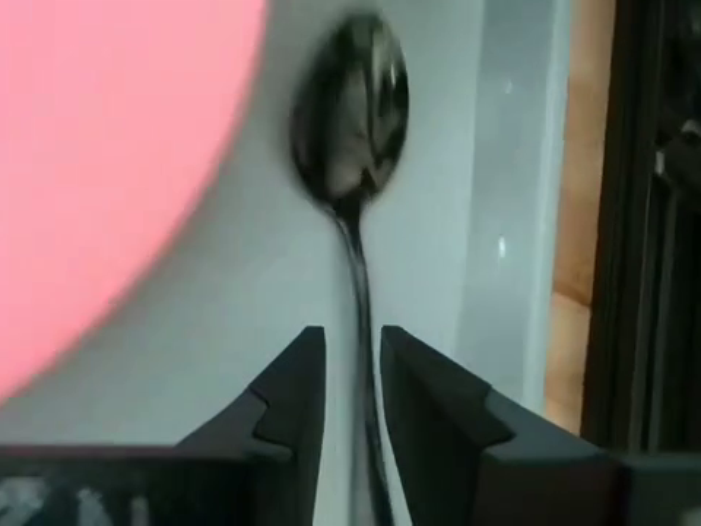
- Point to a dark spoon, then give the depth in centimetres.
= (x=351, y=108), 13 centimetres
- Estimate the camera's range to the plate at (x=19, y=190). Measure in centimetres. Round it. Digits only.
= 9
